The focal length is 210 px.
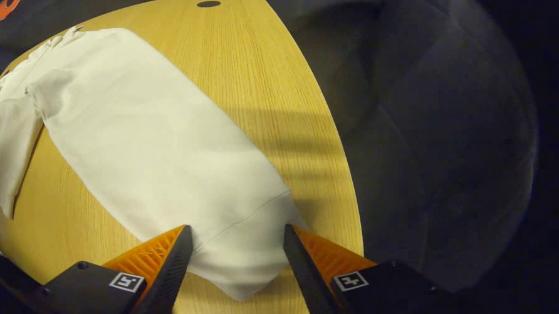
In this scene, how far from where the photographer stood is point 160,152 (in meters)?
0.14

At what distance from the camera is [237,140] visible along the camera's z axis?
0.16 metres

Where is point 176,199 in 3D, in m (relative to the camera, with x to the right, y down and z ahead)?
(-0.075, 0.037, 0.132)

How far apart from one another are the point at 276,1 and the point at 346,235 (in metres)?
0.60

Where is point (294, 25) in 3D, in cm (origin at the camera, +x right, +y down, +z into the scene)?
(6.7, -43.1, 47.2)

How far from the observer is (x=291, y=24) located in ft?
1.54

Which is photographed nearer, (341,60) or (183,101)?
(183,101)

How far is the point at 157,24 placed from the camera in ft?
0.72

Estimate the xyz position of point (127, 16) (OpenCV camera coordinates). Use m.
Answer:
(-0.318, -0.366, 0.243)

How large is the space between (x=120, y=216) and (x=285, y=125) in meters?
0.17

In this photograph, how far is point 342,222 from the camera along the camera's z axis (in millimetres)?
151

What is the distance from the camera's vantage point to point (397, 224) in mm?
466

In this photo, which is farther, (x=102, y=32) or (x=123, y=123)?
(x=102, y=32)

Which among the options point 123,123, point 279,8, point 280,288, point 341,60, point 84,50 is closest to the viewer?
point 280,288

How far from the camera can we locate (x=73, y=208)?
103mm

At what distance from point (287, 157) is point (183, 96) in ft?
0.38

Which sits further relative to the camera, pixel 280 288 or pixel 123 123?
pixel 123 123

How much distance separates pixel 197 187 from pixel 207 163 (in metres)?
0.02

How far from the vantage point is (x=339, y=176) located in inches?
6.50

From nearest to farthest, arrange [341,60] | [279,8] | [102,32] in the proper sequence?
[102,32], [279,8], [341,60]

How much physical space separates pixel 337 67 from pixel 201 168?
2.137 ft

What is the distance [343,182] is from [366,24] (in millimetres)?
566

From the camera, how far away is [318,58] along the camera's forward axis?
0.59 metres
